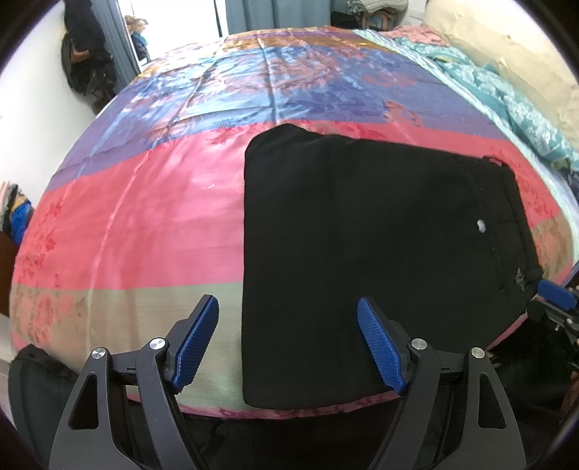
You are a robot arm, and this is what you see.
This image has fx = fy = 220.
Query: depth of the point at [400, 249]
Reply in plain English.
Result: Relative to the camera, the point at [400, 249] sits at a depth of 14.9 centimeters.
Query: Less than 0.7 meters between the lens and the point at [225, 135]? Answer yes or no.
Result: Yes
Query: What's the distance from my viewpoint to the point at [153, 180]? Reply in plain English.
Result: The estimated depth of the point at [153, 180] from the camera is 26.7 centimeters.
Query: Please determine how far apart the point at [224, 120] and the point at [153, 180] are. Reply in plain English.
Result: As the crow flies, the point at [224, 120] to the point at [153, 180] is 15.6 centimeters.
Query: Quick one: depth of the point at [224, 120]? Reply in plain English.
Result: The distance from the camera to the point at [224, 120] is 32.7 centimeters.
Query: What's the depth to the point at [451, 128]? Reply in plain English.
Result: The depth of the point at [451, 128] is 32.8 centimeters.
